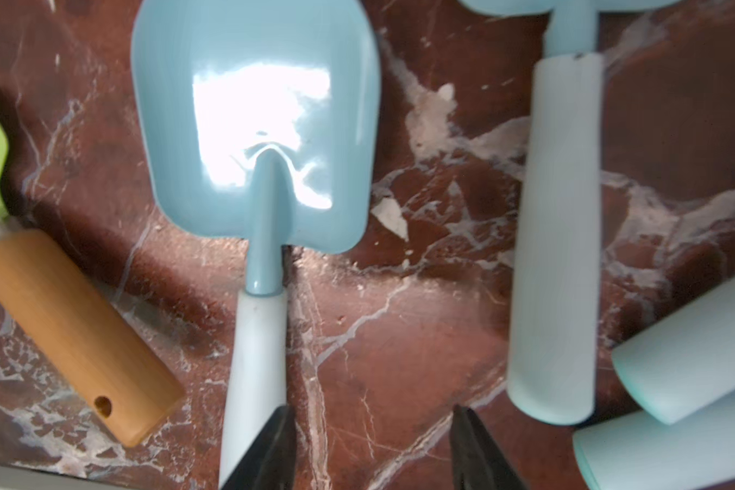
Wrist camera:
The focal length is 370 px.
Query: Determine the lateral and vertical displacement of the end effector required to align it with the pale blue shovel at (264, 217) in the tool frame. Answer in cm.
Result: left 3.8 cm and up 3.1 cm
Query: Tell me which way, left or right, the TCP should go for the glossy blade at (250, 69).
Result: left
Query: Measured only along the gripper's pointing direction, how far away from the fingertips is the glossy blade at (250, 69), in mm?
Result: 54 mm
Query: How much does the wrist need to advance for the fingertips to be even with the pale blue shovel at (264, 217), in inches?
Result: 1.9 in
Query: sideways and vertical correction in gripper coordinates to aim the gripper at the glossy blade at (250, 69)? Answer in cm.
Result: left 3.8 cm and up 7.4 cm
